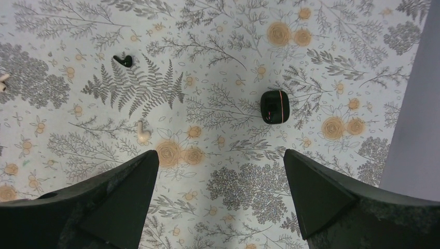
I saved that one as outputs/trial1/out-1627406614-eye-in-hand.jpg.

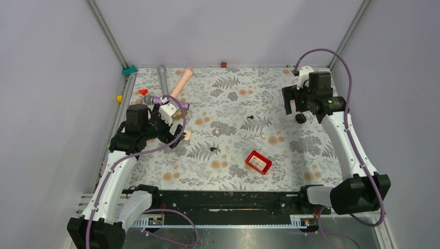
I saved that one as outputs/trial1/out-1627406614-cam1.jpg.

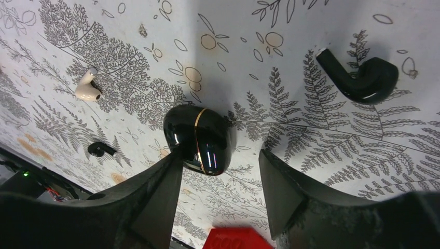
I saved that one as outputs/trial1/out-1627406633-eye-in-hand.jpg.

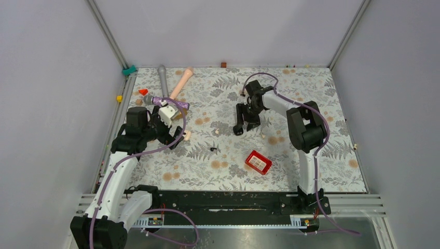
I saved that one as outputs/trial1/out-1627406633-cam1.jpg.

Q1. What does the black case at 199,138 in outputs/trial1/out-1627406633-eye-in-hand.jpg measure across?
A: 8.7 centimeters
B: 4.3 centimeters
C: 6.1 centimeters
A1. B

